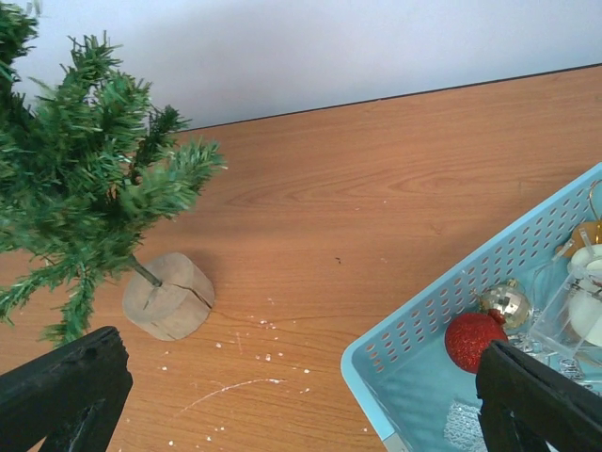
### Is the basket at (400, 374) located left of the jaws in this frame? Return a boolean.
false

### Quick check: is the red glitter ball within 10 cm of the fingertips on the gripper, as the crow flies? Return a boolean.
false

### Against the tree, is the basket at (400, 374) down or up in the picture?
down

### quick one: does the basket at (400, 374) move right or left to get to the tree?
left

